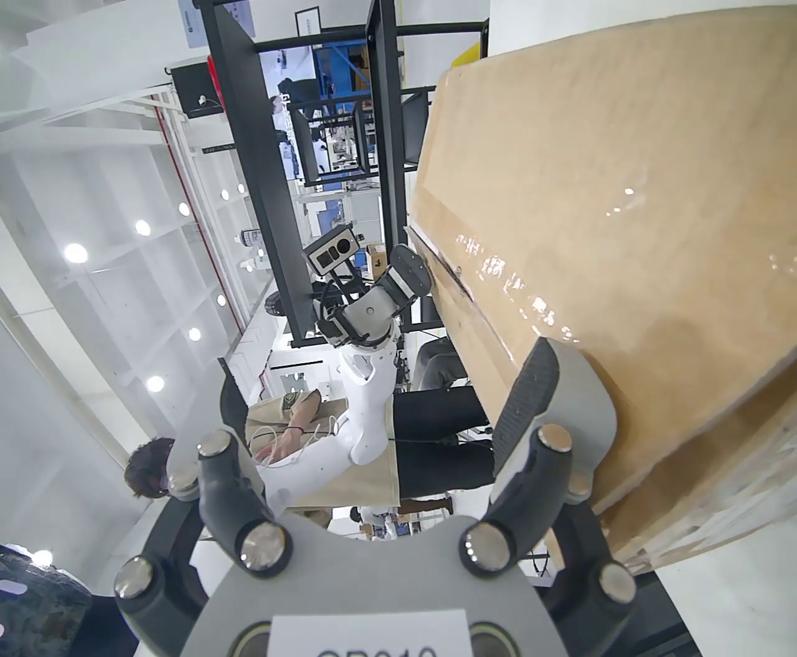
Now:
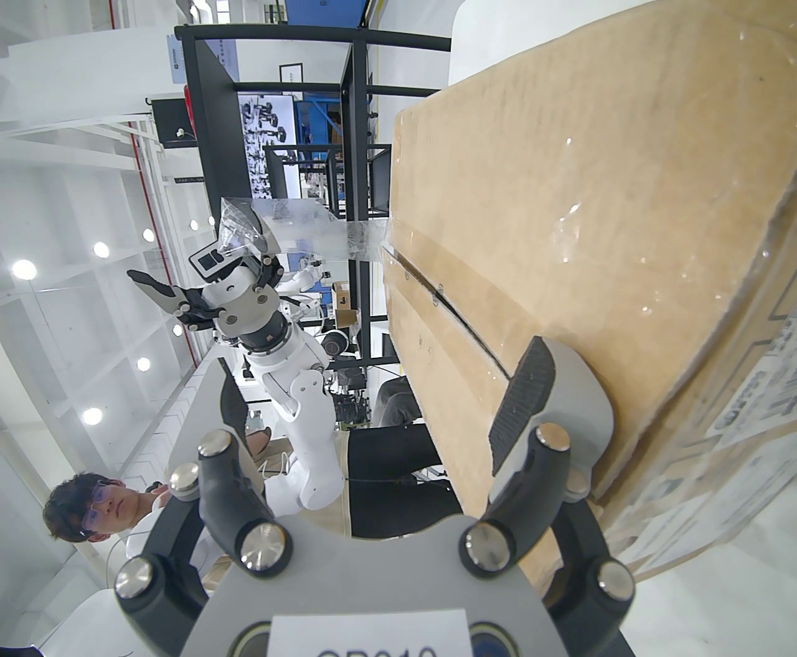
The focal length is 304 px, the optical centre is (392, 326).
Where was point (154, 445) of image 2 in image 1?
hidden
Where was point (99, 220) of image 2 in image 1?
[137, 198]
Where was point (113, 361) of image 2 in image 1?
[167, 331]
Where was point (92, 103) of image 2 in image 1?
[114, 80]
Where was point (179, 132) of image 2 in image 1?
[201, 99]
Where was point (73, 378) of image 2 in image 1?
[133, 348]
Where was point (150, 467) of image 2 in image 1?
hidden
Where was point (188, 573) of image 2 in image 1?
on the gripper
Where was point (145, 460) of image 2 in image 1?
hidden
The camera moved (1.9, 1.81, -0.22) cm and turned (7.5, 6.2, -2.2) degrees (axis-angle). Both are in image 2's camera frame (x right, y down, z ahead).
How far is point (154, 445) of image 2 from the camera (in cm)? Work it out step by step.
In image 1: hidden, so can't triangulate
Estimated depth ≈ 393.9 cm
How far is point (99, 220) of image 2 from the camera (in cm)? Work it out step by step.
In image 1: (137, 198)
Lens distortion: too large to triangulate
Estimated depth ≈ 371.2 cm
